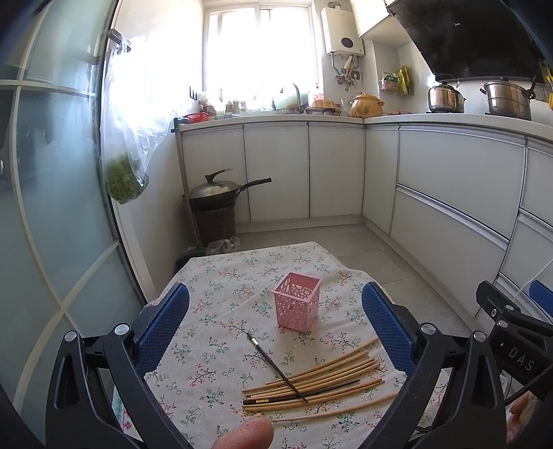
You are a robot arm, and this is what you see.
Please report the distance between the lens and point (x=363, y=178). It's about 138.1 cm away.
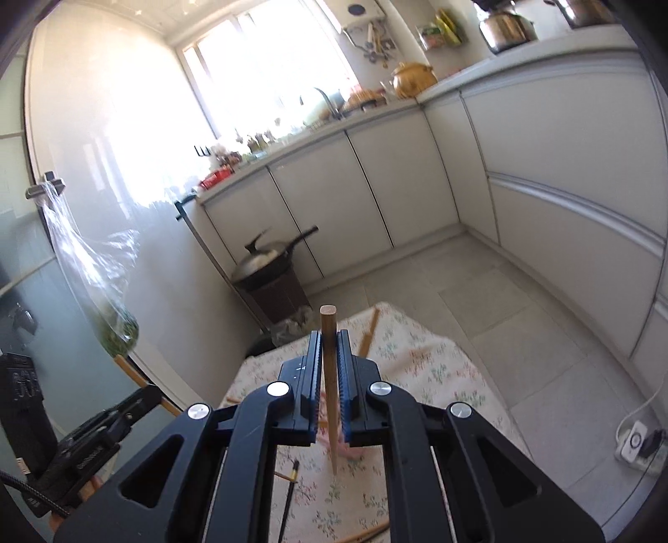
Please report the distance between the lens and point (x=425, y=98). It's about 86.8 cm away.
